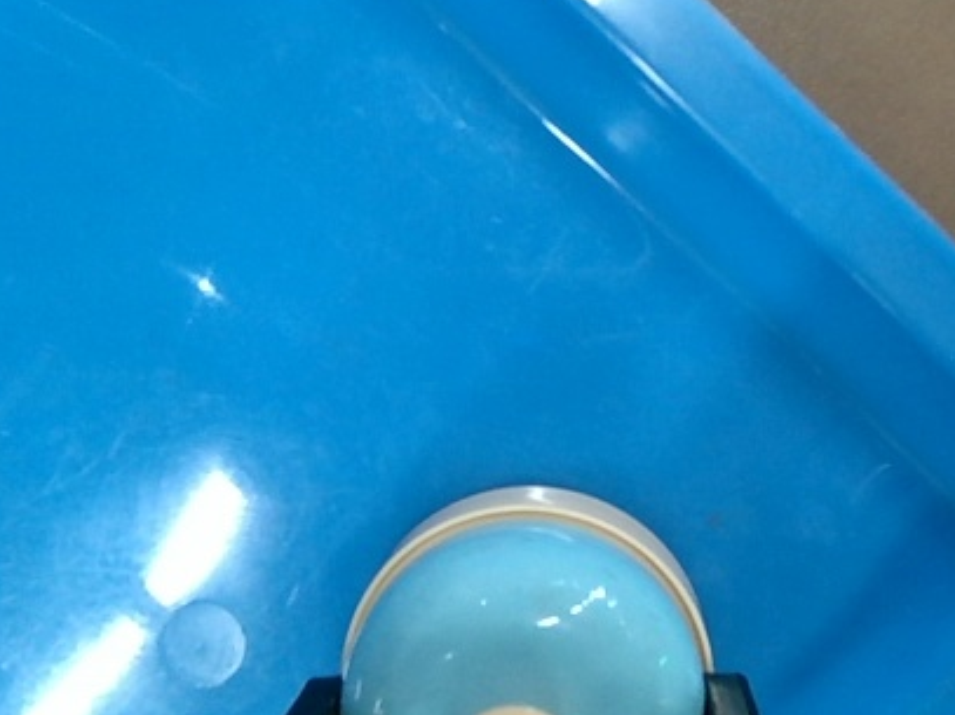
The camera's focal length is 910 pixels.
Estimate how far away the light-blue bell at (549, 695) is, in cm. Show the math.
Physical size ≈ 5.4 cm
Opposite edges: (343, 695), (702, 695)
Size in pixels = 702 - 343 = 359 px
Depth = focal length * physical size / size in pixels = 910 * 5.4 / 359 = 13.7 cm
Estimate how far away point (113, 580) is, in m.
0.17
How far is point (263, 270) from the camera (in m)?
0.16
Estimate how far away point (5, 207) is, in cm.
16.0
